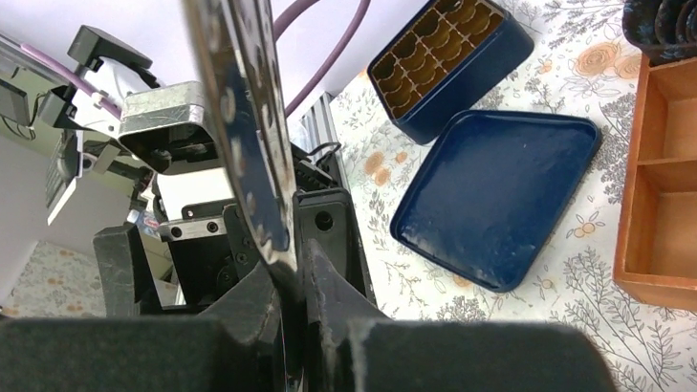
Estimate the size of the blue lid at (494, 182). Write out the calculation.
Real size ~ 19.0 cm
Edge pixels: (446, 268), (534, 113)
Apparent size = sqrt((534 - 446)**2 + (268 - 113)**2) = 178 px
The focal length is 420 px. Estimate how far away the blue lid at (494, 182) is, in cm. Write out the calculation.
Distance = focal length * real size / apparent size = 420 * 19.0 / 178 = 44.8 cm
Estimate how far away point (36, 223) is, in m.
2.26
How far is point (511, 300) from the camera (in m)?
0.37
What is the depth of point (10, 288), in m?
1.97
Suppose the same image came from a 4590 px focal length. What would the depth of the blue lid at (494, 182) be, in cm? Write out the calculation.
Distance = focal length * real size / apparent size = 4590 * 19.0 / 178 = 489.9 cm
